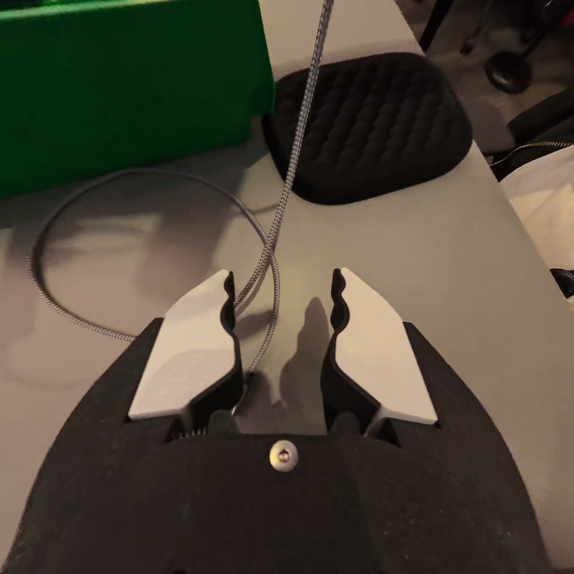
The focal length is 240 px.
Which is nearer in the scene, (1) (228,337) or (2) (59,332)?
(1) (228,337)

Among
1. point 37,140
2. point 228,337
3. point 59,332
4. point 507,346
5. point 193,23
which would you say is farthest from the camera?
point 507,346

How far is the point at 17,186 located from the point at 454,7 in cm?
213.7

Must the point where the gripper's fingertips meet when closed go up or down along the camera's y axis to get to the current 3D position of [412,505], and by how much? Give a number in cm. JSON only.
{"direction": "down", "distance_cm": 4.7}

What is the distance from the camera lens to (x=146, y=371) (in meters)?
0.07

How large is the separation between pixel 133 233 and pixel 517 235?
0.33 meters

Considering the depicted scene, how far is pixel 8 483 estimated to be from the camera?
0.471 ft

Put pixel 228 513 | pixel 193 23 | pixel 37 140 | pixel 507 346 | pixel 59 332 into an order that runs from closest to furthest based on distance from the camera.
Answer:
pixel 228 513 < pixel 193 23 < pixel 37 140 < pixel 59 332 < pixel 507 346

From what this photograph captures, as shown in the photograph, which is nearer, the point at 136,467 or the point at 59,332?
the point at 136,467

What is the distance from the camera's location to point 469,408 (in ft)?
0.21

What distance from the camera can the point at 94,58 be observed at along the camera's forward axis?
114mm

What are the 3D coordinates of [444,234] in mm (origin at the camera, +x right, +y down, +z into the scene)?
(137, -46, 210)

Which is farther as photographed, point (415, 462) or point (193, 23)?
point (193, 23)

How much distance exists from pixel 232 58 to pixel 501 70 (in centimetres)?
180.8

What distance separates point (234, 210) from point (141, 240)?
0.241 ft

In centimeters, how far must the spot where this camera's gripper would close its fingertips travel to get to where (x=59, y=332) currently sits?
16.0

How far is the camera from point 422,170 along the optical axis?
8.03 inches

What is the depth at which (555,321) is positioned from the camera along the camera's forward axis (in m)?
0.20

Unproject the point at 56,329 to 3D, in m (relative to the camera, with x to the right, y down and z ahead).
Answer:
(-0.157, 0.029, 0.164)

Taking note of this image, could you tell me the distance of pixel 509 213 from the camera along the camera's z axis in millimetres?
221

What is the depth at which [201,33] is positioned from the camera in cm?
11.9

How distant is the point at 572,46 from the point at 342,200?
2.26 meters

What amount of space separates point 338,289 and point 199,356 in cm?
7.5

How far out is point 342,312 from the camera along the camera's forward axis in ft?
0.32

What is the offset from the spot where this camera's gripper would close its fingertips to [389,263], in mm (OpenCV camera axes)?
(86, -11, 56)

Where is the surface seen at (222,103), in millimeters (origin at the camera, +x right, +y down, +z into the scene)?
(-44, -123, 162)

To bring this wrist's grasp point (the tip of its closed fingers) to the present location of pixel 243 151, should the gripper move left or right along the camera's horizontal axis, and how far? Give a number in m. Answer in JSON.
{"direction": "left", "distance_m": 0.036}
